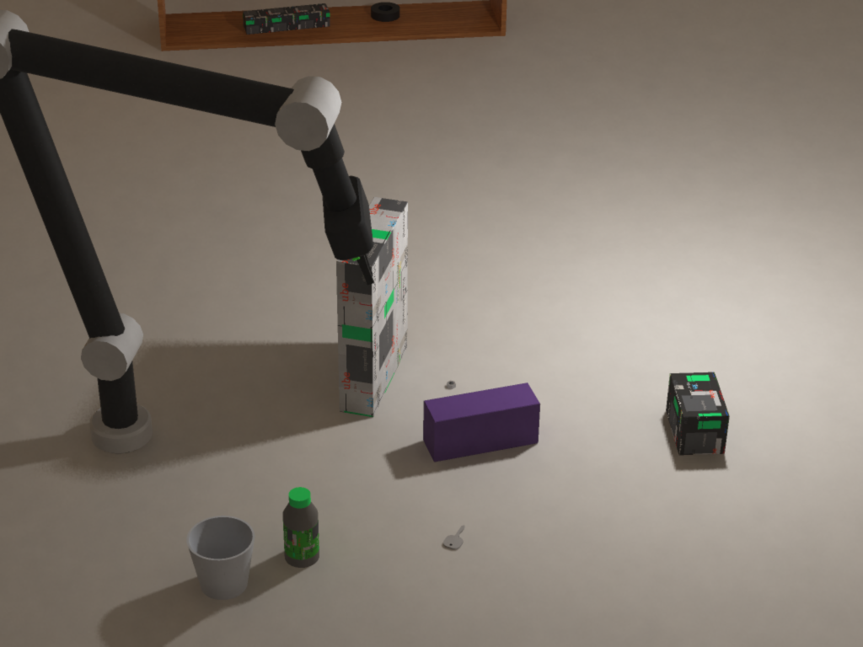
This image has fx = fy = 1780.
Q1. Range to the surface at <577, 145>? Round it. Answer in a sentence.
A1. The distance from the camera to the surface at <577, 145> is 3.5 metres.

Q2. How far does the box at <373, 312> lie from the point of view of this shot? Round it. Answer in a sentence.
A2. The distance between the lens and the box at <373, 312> is 2.7 metres.

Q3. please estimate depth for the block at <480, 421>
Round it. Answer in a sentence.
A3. Looking through the camera, the block at <480, 421> is about 2.6 metres away.

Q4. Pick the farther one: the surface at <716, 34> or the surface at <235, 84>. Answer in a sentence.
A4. Between the surface at <716, 34> and the surface at <235, 84>, the object deeper in the scene is the surface at <716, 34>.

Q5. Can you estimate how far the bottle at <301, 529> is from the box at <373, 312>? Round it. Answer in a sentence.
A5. Going straight from the box at <373, 312> to the bottle at <301, 529> covers 0.4 metres.

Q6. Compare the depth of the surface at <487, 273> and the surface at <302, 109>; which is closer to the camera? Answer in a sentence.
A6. For the surface at <487, 273> versus the surface at <302, 109>, closer to the camera is the surface at <302, 109>.

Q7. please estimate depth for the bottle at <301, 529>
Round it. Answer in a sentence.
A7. The camera sees the bottle at <301, 529> at a depth of 2.4 metres.

